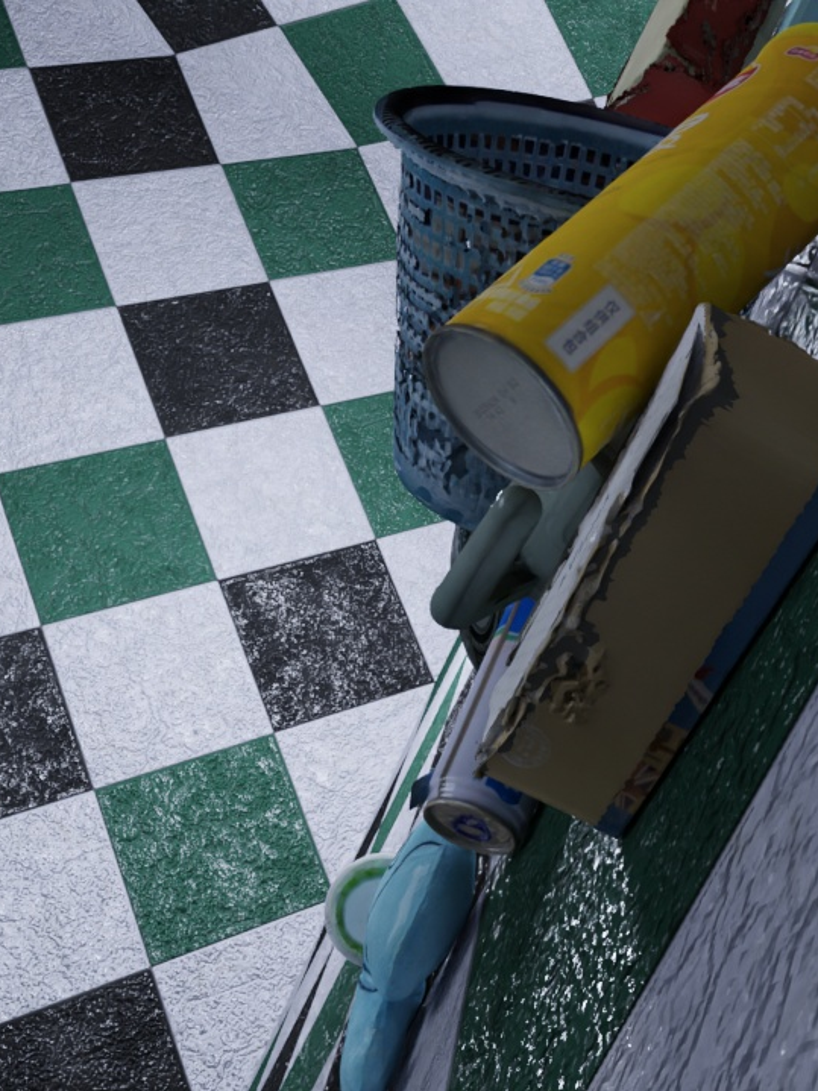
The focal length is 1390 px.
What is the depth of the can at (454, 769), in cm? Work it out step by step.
Endpoints: (533, 600), (447, 841)
Actual size ≈ 13.1 cm
Size in pixels = √((533 - 447)² + (841 - 600)²) = 256 px
Distance from the camera = focal length × actual size / size in pixels = 1390 × 13.1 / 256 = 71.1 cm
